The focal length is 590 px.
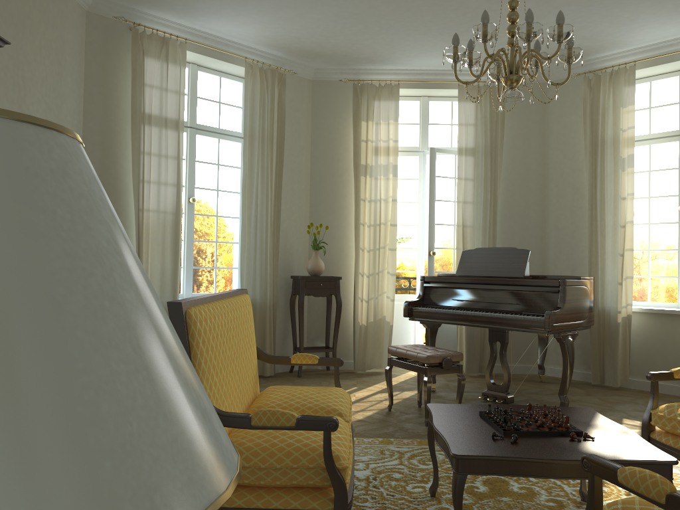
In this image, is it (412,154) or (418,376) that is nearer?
(418,376)

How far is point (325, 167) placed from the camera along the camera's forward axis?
281 inches

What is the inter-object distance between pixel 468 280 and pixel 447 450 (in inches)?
121

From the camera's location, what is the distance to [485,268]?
544 centimetres

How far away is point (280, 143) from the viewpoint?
659 cm

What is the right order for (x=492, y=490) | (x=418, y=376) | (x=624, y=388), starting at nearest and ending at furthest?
(x=492, y=490) → (x=418, y=376) → (x=624, y=388)

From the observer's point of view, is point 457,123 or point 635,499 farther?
point 457,123

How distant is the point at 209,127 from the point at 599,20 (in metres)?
4.09

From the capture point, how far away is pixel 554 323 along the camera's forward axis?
183 inches

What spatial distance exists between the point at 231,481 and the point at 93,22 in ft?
19.5

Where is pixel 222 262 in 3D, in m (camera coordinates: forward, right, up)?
(6.64, -1.33, -0.09)

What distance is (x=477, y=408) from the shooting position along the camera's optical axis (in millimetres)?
3091

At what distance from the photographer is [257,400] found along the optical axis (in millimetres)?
2901

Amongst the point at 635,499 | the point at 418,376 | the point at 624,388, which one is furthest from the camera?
the point at 624,388

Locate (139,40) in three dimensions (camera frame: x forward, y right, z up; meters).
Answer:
(5.44, -1.86, 1.98)

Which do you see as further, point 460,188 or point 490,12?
point 460,188

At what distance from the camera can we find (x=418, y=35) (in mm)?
5997

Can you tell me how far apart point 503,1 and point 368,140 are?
88.9 inches

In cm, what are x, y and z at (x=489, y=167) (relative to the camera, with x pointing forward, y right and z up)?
(692, 175, 103)

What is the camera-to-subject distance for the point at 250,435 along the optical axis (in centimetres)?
224

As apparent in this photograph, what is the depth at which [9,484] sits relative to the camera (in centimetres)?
19

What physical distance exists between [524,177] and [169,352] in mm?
7229

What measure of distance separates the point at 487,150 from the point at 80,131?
437 centimetres
